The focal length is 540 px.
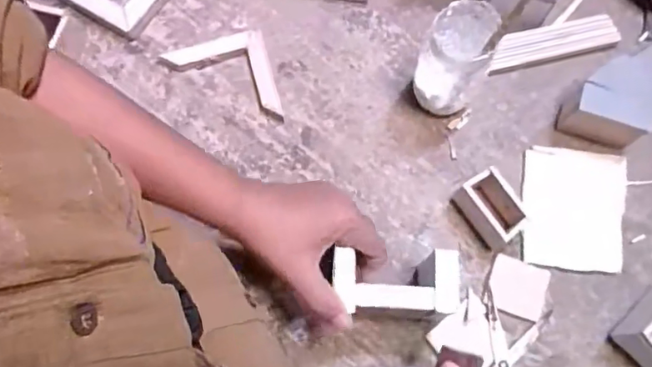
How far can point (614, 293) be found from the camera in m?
0.479

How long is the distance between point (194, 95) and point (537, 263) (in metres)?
0.370

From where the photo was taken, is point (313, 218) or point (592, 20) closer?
point (313, 218)

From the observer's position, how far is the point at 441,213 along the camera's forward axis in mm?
508

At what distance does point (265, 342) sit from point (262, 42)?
0.335 m

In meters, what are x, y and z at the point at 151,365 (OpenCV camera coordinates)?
(-0.072, 0.076, 0.220)

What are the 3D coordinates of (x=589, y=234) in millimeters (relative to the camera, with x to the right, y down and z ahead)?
(250, 49, 499)

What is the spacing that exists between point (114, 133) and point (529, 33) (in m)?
0.417

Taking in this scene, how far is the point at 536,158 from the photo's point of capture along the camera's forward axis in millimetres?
520

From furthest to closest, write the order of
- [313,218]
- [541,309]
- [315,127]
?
[315,127], [541,309], [313,218]

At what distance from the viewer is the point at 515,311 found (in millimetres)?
473

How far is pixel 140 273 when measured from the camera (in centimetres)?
23.6

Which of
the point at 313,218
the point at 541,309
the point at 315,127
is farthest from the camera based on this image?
the point at 315,127

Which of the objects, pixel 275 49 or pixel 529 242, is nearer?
pixel 529 242

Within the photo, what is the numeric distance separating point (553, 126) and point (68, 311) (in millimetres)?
478

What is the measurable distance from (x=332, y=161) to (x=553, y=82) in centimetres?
24.6

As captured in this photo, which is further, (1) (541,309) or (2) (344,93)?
(2) (344,93)

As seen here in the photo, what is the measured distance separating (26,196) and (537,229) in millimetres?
429

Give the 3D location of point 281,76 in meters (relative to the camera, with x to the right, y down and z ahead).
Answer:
(-0.044, -0.107, 0.556)

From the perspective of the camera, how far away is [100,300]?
214mm

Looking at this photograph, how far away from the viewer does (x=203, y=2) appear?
1.930 ft

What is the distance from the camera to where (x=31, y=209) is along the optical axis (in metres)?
0.204

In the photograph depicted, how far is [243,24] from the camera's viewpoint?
576 mm
